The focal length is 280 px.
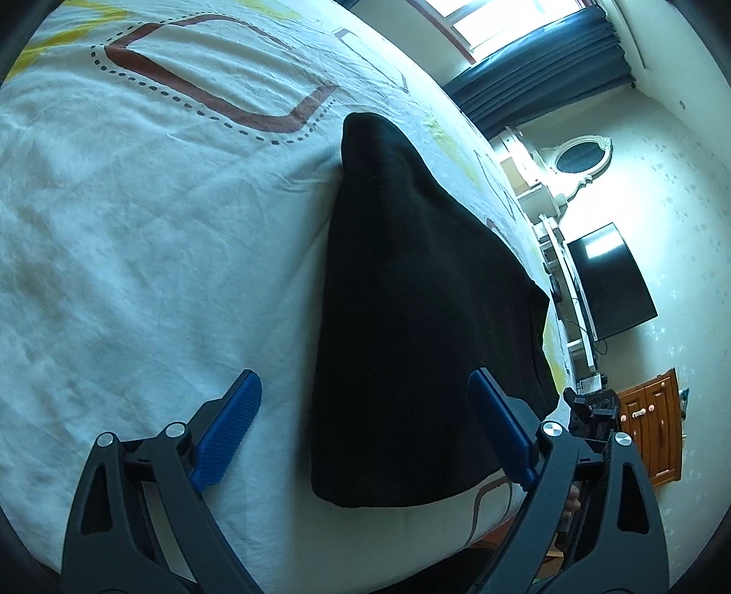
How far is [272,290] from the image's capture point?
0.132m

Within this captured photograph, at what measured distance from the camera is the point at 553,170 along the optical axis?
2.280 metres

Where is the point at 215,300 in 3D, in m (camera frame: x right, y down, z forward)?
(-0.064, 0.003, 0.109)

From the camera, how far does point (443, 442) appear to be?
11.6 cm

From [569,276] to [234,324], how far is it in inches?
84.48

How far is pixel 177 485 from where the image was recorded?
0.146 feet

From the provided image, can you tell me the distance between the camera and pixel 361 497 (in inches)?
3.82

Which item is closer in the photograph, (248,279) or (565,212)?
(248,279)

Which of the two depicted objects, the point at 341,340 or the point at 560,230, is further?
the point at 560,230

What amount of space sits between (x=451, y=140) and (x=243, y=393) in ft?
2.393

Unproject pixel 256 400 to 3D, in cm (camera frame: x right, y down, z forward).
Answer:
(-4.3, 4.2, 10.2)

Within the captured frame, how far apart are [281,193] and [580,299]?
2.173m

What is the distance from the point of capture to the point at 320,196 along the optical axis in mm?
183

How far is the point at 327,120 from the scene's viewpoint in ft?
0.761

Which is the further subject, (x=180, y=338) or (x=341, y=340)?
(x=341, y=340)

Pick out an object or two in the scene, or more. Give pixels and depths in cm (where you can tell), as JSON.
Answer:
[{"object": "mirror", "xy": [580, 156]}, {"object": "television", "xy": [612, 283]}, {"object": "wooden cabinet", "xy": [654, 434]}, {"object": "patterned bed sheet", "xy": [137, 220], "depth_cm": 9.1}, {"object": "black pants", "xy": [421, 311], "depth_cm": 13.1}]

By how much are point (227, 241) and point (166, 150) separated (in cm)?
6.9

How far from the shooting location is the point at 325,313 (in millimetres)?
139
